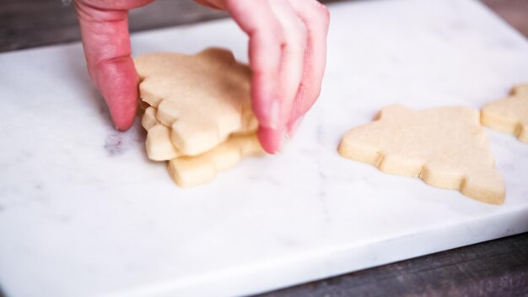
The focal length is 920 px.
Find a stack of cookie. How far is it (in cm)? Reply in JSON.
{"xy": [196, 113], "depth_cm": 42.6}
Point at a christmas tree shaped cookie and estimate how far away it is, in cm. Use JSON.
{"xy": [429, 149], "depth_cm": 44.4}
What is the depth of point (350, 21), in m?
0.567
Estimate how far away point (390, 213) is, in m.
0.420
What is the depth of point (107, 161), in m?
0.437
